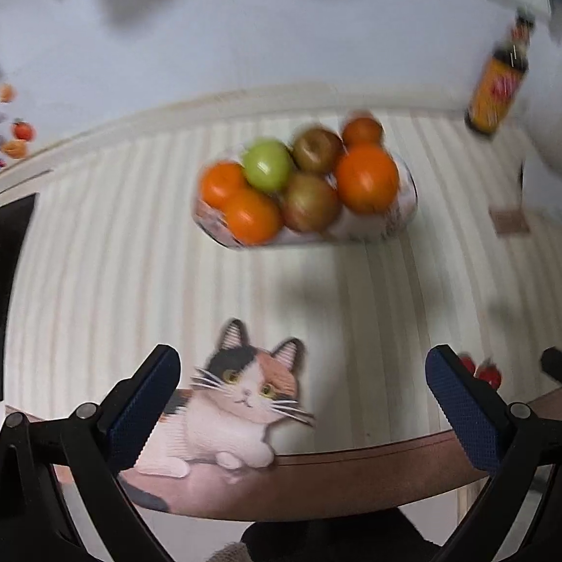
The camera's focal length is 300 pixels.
- range to the dark sauce bottle @ (497, 83): 12.8 inches
- the green apple @ (268, 164) - width: 2.2 inches
- estimated 3D distance, the green apple @ (268, 164) to the dark sauce bottle @ (497, 83): 14.7 inches
